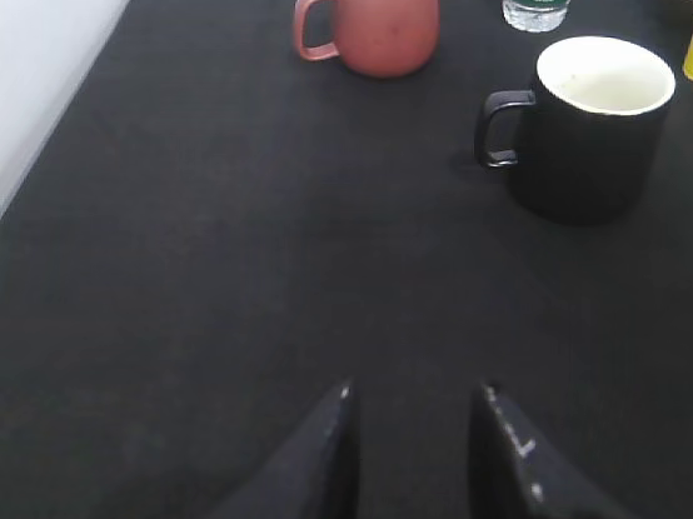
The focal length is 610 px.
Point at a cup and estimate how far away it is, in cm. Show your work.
Pixel: (573, 170)
Edges: (541, 214), (597, 37)
Span in pixels = sqrt((597 - 541)^2 + (214 - 37)^2) = 186 px
True span ≈ 11.0 cm
Distance = focal length * true span / span in pixels = 610 * 11.0 / 186 = 36.1 cm
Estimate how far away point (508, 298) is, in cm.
34.9
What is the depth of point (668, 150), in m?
0.441
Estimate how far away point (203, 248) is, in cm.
37.2
